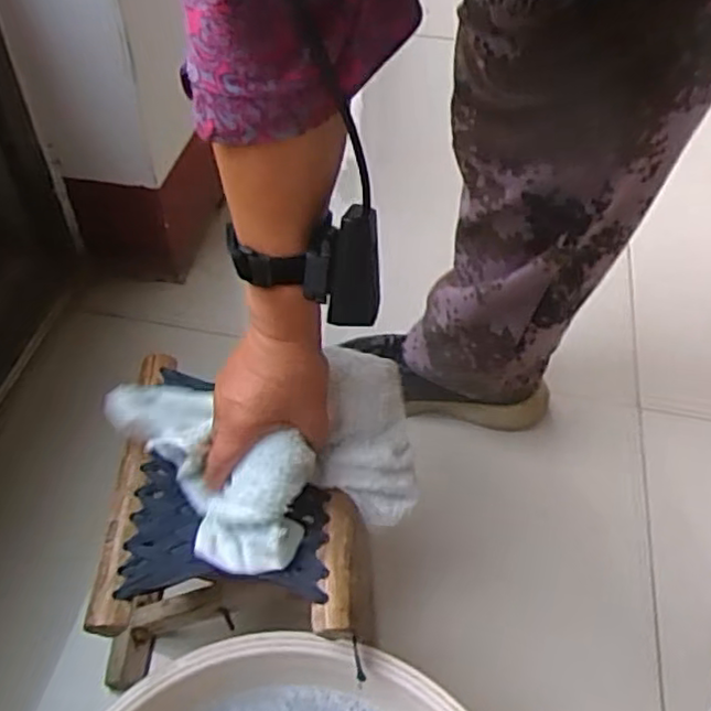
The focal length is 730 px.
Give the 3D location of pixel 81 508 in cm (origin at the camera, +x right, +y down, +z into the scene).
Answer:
(-38.8, 21.6, 102.7)

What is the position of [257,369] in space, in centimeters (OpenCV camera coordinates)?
(-6.6, 0.9, 48.5)

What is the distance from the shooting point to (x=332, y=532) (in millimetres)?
544

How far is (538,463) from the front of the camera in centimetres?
80.2

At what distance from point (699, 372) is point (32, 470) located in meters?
1.984

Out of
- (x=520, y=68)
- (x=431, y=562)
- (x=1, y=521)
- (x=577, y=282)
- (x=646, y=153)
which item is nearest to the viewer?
(x=520, y=68)

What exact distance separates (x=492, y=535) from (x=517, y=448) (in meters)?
0.109

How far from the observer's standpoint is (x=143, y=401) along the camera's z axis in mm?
588

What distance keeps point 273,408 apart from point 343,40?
243mm

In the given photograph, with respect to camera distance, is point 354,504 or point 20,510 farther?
point 20,510

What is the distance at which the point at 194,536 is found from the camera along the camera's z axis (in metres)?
0.545

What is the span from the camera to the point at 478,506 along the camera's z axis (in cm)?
76.1

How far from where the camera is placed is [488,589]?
0.712 m

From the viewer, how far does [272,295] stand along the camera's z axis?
1.516ft

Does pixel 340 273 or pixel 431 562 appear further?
pixel 431 562

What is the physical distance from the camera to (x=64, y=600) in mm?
1029

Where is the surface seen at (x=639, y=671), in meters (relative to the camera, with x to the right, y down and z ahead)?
(0.248, 0.276, 0.665)

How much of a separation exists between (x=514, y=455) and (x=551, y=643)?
19.3 centimetres

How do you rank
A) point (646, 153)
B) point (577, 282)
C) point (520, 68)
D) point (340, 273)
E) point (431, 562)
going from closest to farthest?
point (340, 273), point (520, 68), point (646, 153), point (577, 282), point (431, 562)

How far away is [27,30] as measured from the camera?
0.703m

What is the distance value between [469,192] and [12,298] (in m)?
0.558

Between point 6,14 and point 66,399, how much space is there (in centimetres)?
45.4

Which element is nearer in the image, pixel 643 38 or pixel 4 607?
pixel 643 38
